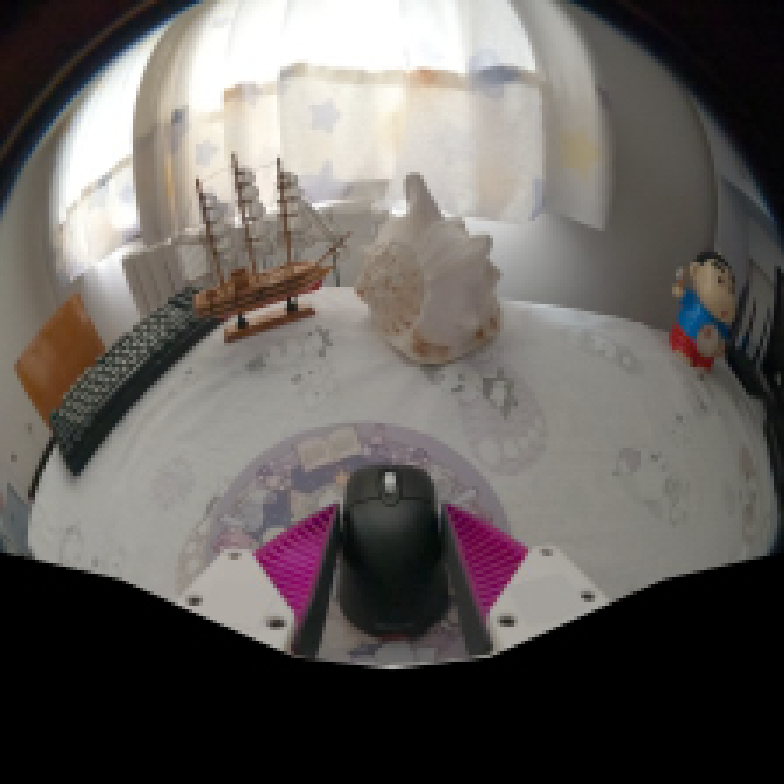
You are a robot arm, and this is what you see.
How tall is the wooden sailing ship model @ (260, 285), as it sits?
It stands 19.1 centimeters high.
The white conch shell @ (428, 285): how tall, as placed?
I'd say 15.2 centimeters.
